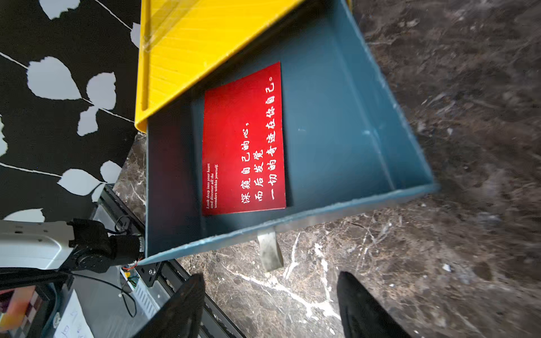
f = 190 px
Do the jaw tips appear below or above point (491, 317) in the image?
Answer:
The jaw tips appear above point (491, 317) in the image.
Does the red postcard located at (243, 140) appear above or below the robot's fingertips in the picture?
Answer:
In the picture, the red postcard located at (243, 140) is above the robot's fingertips.
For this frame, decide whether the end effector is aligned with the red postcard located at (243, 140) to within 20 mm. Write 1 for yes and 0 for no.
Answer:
0
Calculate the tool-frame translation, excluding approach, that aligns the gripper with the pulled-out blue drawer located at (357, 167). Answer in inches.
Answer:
It's 2.6 in to the right and 1.1 in up in the gripper's frame.
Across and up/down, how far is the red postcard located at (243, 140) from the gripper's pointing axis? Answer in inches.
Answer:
In the end effector's frame, pointing the fingers straight at the red postcard located at (243, 140) calls for a shift of 1.0 in to the left and 1.1 in up.
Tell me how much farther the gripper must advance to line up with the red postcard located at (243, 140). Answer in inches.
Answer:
5.0 in from the fingertips.
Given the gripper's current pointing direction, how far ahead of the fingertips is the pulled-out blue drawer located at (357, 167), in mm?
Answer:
About 68 mm, forward only.
